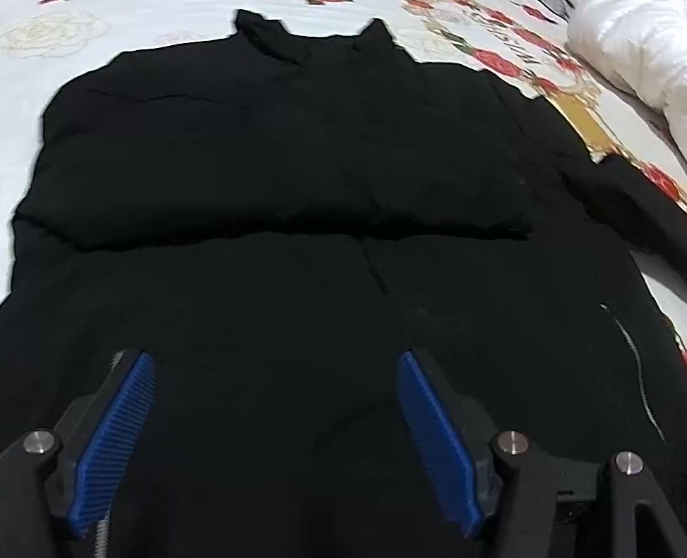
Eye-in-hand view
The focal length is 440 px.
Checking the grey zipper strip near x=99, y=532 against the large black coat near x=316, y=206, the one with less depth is the grey zipper strip.
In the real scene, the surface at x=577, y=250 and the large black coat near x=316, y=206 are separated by 0.234 m, point to point.
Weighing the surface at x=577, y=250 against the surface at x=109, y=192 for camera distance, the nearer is the surface at x=109, y=192.
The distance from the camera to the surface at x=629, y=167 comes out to 0.442 m.
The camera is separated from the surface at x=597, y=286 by 0.320 m.
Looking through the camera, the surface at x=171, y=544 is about 0.166 m away.
